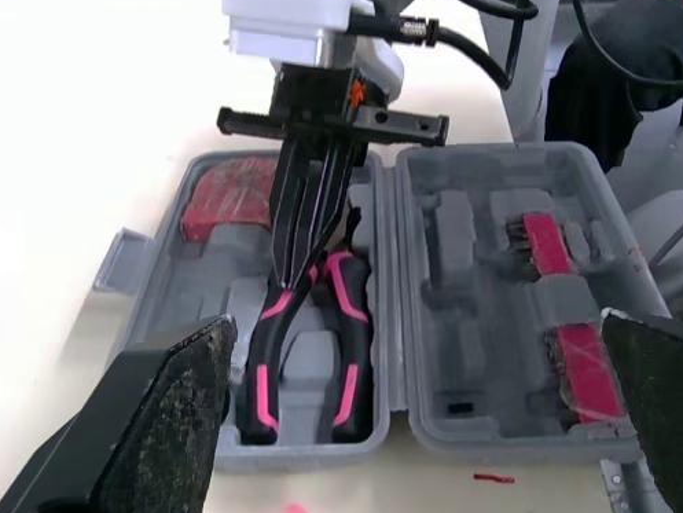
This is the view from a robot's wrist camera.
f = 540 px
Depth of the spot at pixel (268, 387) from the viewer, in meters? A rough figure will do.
0.22 meters or so.

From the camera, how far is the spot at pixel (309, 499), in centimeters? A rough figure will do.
Maybe 20 centimeters.

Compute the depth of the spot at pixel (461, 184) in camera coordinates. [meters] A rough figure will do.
Estimated at 0.32 meters.

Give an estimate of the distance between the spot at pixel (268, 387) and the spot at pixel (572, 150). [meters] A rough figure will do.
I get 0.22 meters.

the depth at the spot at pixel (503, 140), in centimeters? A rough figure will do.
It's roughly 35 centimeters from the lens.

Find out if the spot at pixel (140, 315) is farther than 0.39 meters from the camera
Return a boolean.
false

